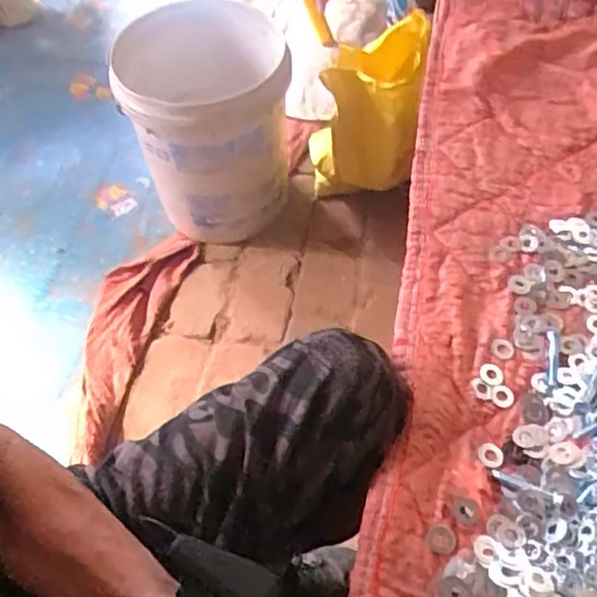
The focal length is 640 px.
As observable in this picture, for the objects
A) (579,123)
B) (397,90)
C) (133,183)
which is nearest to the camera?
(579,123)

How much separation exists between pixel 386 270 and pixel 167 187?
40.2 centimetres

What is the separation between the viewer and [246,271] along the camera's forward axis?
115.9 centimetres

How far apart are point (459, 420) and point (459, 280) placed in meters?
0.148

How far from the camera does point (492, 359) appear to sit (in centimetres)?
58.6

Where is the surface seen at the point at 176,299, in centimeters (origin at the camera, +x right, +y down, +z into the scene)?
(-21.4, 0.2, 112.4)

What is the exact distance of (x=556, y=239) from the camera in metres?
0.653

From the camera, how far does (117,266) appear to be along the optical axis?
1.136 meters

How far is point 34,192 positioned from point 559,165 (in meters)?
0.930

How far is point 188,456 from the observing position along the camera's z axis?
50.6 centimetres

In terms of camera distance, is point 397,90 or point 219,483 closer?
point 219,483

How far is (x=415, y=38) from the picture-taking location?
3.229 feet

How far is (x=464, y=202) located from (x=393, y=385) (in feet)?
0.815

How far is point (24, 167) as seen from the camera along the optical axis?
122.0 cm

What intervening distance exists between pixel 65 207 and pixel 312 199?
46.3cm

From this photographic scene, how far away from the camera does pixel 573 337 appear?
1.948 ft

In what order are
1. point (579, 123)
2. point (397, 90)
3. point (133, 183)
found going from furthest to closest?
point (133, 183), point (397, 90), point (579, 123)

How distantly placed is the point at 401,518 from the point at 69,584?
0.245m

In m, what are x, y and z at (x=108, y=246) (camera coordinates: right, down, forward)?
(-0.343, -0.094, 1.152)

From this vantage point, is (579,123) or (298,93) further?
(298,93)

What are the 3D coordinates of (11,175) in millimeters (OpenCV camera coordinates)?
(-546, -235, 1216)

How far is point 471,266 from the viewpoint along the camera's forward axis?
63.8cm

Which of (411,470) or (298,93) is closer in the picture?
(411,470)
